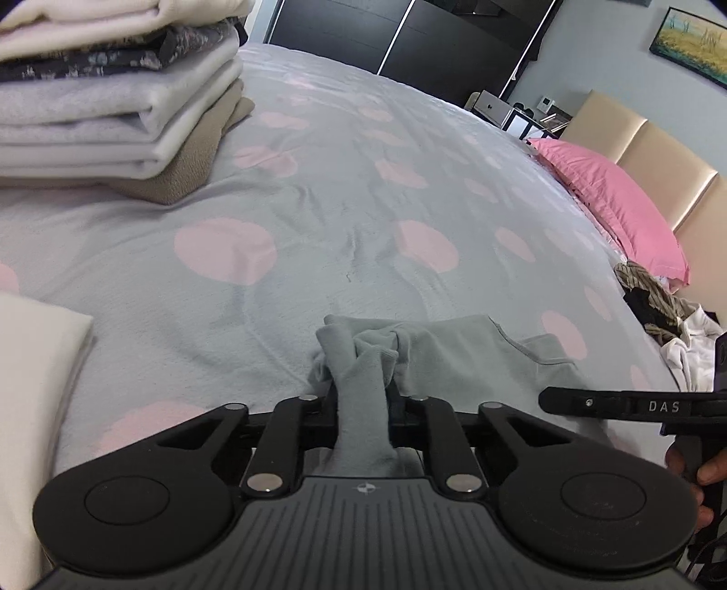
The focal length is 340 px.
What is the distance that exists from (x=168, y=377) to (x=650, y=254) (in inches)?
45.74

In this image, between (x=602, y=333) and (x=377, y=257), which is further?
(x=602, y=333)

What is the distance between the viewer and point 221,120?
255mm

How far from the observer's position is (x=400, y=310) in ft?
0.772

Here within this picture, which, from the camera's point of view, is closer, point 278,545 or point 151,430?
point 278,545

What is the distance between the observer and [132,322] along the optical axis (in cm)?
14.9

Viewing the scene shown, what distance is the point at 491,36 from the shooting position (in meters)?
1.715

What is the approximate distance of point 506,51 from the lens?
180.5 centimetres

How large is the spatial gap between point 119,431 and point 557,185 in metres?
1.271

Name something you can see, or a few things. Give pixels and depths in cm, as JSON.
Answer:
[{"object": "pale grey-green garment", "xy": [459, 352], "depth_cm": 20.2}, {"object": "pink pillow", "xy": [614, 200], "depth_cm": 85.8}]

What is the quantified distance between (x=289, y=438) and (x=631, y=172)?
170.7cm

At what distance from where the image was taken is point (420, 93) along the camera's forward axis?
1.207 meters

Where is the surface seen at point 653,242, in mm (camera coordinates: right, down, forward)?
(905, -194, 769)

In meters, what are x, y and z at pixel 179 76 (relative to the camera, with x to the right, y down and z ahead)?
(-0.127, -0.155, 0.165)

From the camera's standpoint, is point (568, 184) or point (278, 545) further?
point (568, 184)

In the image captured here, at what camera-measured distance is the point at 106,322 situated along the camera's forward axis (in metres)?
0.141

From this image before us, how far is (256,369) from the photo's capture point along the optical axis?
0.539ft

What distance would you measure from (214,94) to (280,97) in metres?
0.280
